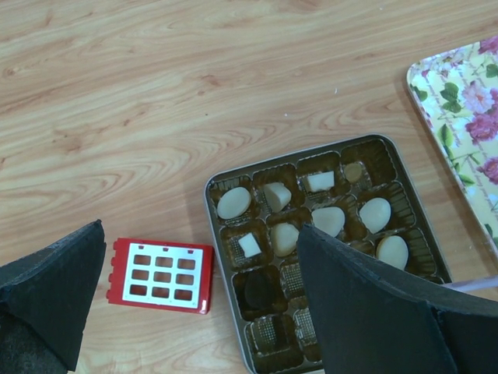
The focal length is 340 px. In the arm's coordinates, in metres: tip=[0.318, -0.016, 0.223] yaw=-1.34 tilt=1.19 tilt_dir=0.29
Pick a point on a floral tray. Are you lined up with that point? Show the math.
Floral tray: at (466, 82)
Going straight down, the gripper lands at: (223, 261)
Error right in the picture ≈ 0.265 m
Error up in the picture ≈ 0.198 m
Picture right, in the arm's axes = (cos(yaw), sin(yaw)) = (cos(-1.34), sin(-1.34)) = (0.229, -0.973)
Picture up, in the arm's axes = (-sin(yaw), cos(yaw)) = (0.973, 0.229)
Move = error right * picture right + error up * picture up = 0.265 * (0.229, -0.973) + 0.198 * (0.973, 0.229) = (0.253, -0.213) m
Target = tip + move = (0.318, -0.016) + (0.253, -0.213) = (0.571, -0.229) m
Distance to move = sqrt(0.253^2 + (-0.213)^2) = 0.331 m
Lined up (within 0.02 m)? 0.331 >= 0.02, so no
